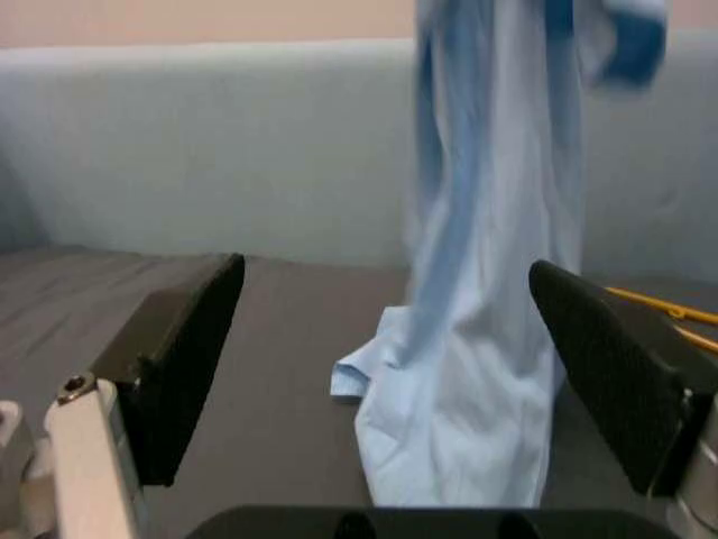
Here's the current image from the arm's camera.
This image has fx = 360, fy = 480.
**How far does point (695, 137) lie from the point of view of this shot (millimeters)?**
Approximately 714 mm.

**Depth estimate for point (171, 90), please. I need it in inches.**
Approximately 33.2 in.

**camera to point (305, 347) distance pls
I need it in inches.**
Approximately 23.4 in.

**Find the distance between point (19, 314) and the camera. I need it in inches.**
Approximately 25.9 in.

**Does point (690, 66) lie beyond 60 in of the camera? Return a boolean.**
False

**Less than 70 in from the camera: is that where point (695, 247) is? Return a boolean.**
True

